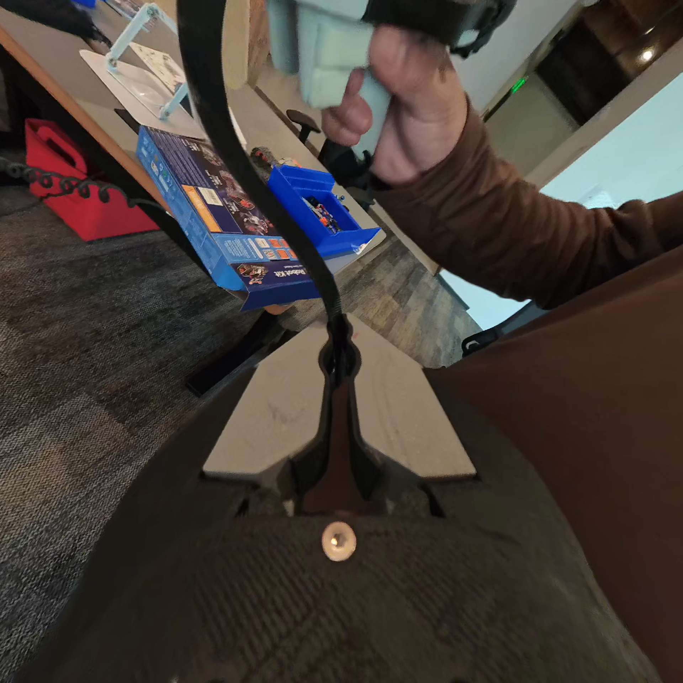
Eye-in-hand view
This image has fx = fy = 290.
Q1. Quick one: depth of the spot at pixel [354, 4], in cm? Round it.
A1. 11 centimetres

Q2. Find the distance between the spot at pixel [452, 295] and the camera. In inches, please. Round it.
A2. 137 inches

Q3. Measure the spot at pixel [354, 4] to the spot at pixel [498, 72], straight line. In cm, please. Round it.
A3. 600 centimetres

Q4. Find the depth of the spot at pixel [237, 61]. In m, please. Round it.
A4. 0.59 metres

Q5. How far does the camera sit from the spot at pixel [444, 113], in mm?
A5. 180 millimetres

